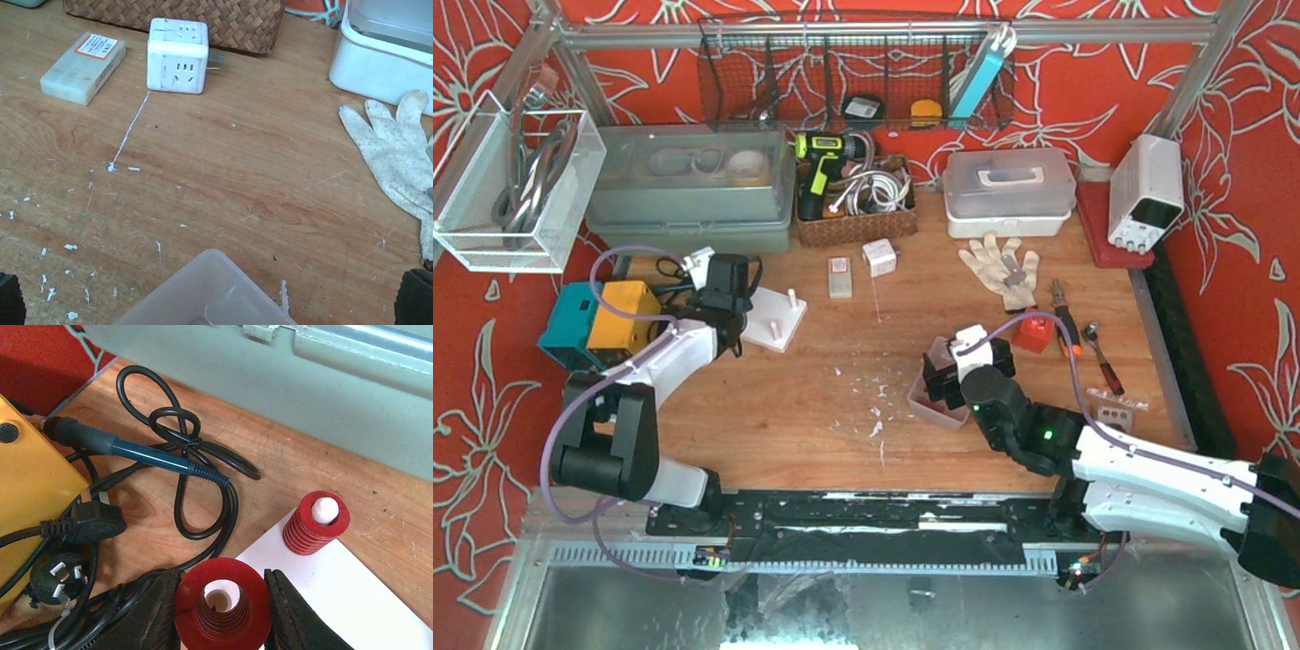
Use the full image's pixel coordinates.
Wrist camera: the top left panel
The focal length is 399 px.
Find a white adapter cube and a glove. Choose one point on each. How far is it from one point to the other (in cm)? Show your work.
White adapter cube: pixel (177, 53), depth ≈ 37.3 cm
Glove: pixel (425, 165), depth ≈ 38.0 cm
Difference across the image ≈ 26.0 cm
Depth difference = 38.0 - 37.3 = 0.7 cm
Straight-line distance = √(difference across the image² + depth difference²) = √(26.0² + 0.7²) = 26.0 cm
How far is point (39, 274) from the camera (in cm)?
26.6
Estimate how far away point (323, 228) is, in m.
0.322
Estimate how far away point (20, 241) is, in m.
0.280
